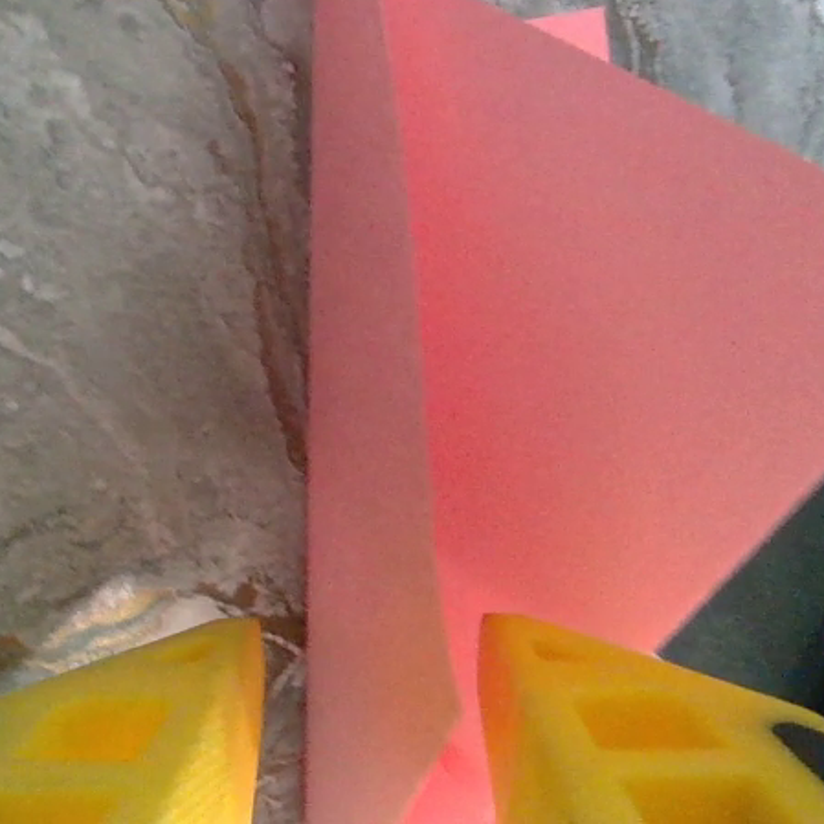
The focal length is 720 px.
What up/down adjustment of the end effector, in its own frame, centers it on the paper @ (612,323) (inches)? Up 1.6 inches
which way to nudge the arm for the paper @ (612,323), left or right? Right
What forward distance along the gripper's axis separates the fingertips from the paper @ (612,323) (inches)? 0.5 inches
